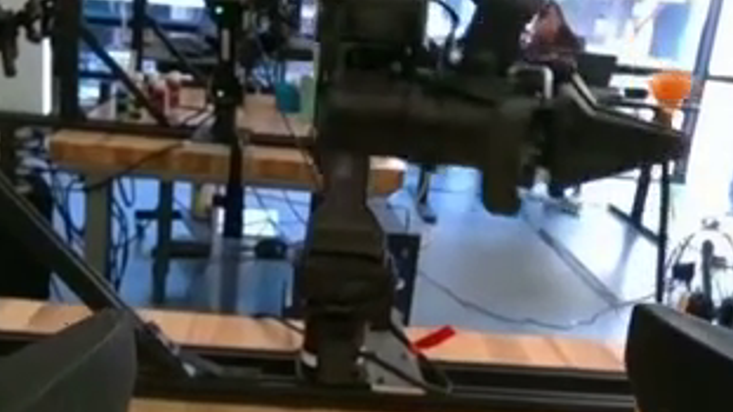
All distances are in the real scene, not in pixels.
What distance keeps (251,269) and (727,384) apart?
9.207ft

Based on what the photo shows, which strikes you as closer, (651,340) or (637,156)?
(651,340)

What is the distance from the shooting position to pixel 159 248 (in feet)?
9.364

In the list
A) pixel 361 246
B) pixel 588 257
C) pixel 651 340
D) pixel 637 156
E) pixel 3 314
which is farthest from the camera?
pixel 588 257

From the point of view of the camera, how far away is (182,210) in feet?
10.377

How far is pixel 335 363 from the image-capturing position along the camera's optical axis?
2.224ft

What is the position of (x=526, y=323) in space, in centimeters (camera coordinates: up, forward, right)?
(-43.9, 288.8, 59.2)

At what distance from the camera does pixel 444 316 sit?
2895 mm

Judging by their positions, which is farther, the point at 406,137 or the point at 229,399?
the point at 229,399

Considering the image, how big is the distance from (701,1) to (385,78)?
15.254 feet

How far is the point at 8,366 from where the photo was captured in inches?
3.18

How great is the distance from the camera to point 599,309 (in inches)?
122.48

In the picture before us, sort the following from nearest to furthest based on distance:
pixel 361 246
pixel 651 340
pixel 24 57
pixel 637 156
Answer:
pixel 651 340 → pixel 637 156 → pixel 361 246 → pixel 24 57

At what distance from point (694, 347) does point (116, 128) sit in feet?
5.865

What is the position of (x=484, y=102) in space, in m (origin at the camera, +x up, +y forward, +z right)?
(0.058, 0.432, 0.065)

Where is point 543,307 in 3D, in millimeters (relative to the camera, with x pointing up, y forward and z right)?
(-401, 3068, 694)

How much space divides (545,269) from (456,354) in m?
2.848

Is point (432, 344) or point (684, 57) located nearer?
point (432, 344)

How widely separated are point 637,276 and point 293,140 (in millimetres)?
2333

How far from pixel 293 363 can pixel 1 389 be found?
0.656 m

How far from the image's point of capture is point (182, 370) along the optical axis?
2.177 feet

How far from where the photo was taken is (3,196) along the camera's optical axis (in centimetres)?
59.8

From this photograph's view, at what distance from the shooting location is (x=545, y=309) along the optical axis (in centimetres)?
304.3
